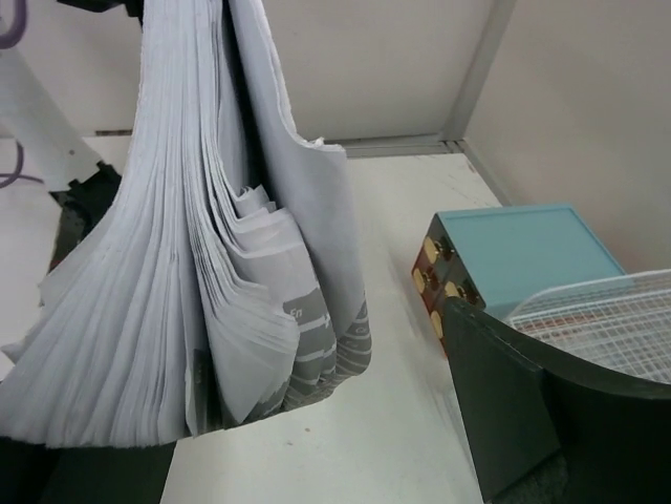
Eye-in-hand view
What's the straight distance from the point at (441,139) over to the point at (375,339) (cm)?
It's about 61.7 cm.
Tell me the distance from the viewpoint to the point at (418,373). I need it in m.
Its depth is about 0.585 m.
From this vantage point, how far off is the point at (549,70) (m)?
I'd estimate 0.736 m.
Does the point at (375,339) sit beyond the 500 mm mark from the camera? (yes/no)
Yes.
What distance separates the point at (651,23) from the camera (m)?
Looks like 0.559 m.
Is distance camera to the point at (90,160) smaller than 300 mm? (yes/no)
No.
